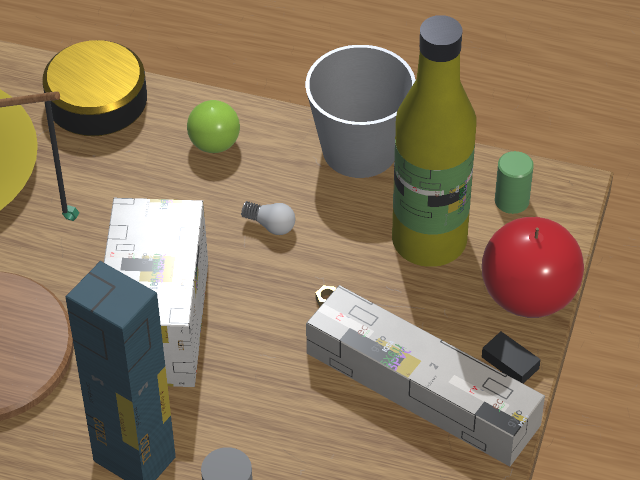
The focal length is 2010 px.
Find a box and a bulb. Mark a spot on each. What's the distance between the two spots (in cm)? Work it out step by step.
Box: pixel (425, 375), depth ≈ 146.8 cm
Bulb: pixel (270, 216), depth ≈ 158.7 cm
Difference across the image ≈ 16.5 cm
Depth difference = 158.7 - 146.8 = 11.9 cm
Straight-line distance = sqrt(difference across the image^2 + depth difference^2) = sqrt(16.5^2 + 11.9^2) = 20.3 cm
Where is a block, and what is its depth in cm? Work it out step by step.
Position in the image: (510, 357)
Edge pixels: (488, 342), (532, 373)
Span in the image = sqrt((532 - 488)^2 + (373 - 342)^2) = 54 px
Real span ≈ 4.2 cm
Depth = focal length * real span / span in the image = 2010 * 4.2 / 54 = 156.3 cm
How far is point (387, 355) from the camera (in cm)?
148.0
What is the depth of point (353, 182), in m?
1.639
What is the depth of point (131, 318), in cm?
130.5
